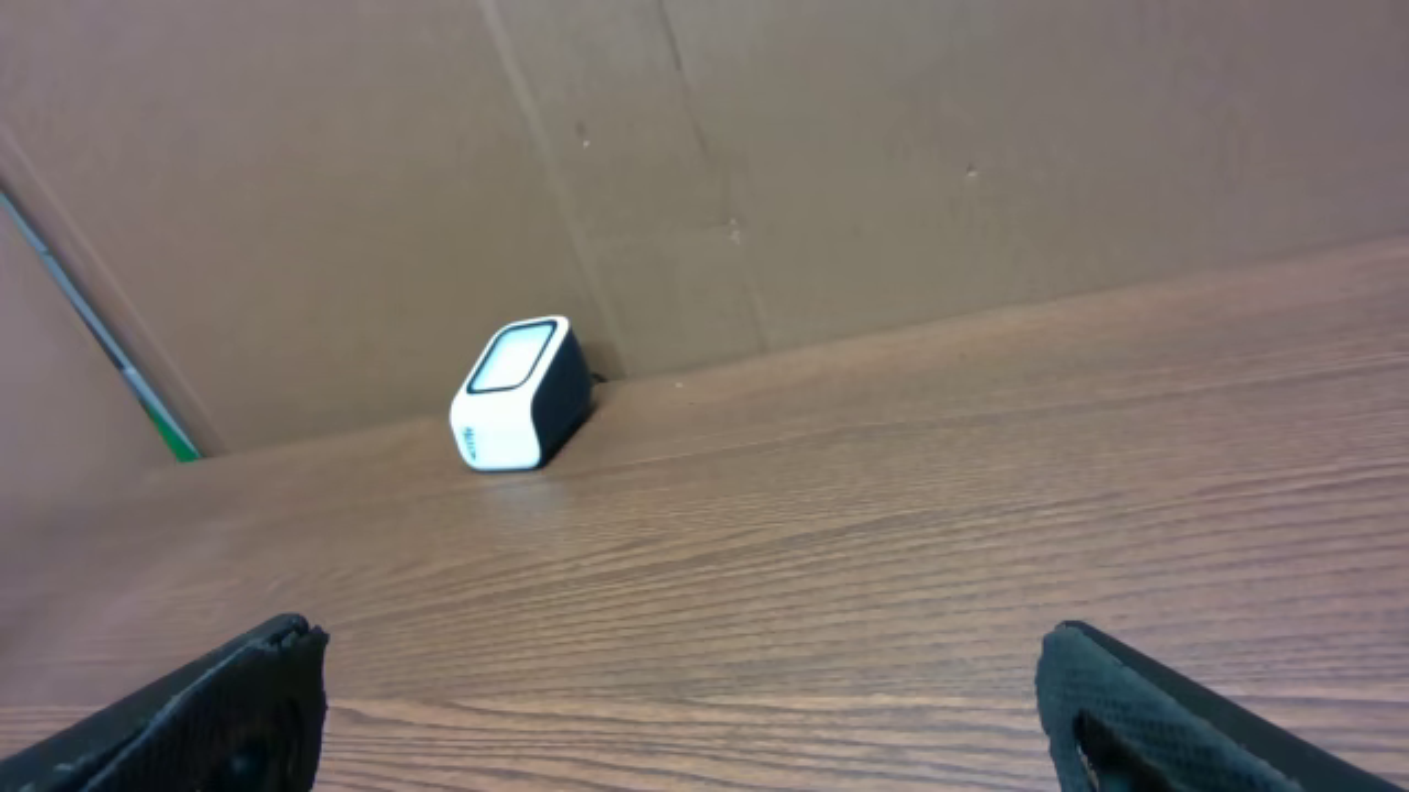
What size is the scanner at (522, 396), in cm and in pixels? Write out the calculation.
Actual size ~ 14.1 cm
Endpoints: (461, 458), (577, 342)
Apparent size = sqrt((577 - 461)**2 + (458 - 342)**2) = 164 px
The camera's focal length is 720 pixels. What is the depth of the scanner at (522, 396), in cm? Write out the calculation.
Depth = focal length * actual size / apparent size = 720 * 14.1 / 164 = 61.9 cm
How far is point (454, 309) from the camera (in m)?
0.740
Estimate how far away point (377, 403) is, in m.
0.848
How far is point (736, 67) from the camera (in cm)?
54.6
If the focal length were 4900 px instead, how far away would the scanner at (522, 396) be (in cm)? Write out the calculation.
Depth = focal length * actual size / apparent size = 4900 * 14.1 / 164 = 421.3 cm
